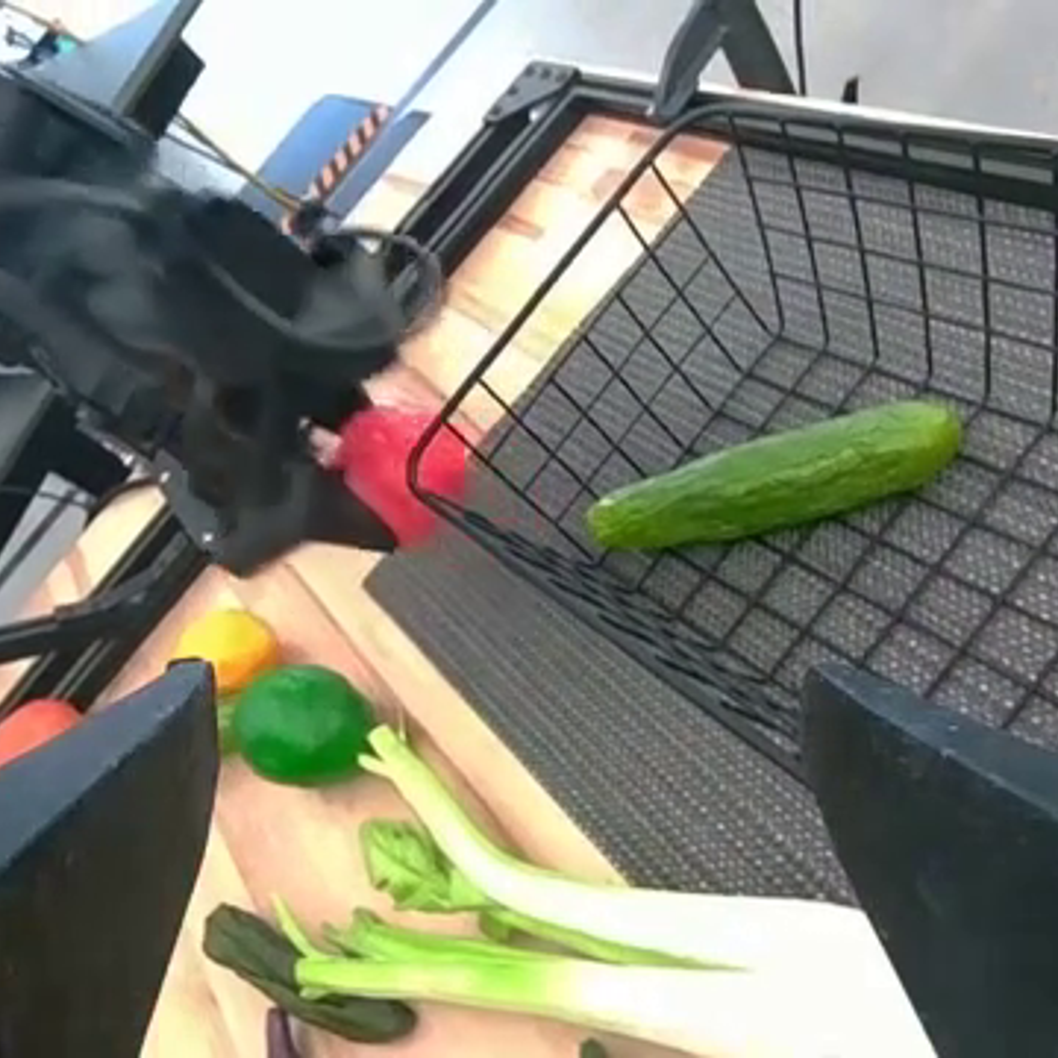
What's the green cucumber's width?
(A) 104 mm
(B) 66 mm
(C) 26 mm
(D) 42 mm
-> D
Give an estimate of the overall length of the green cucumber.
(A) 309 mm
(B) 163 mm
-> B
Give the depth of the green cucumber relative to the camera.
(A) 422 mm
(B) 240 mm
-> A
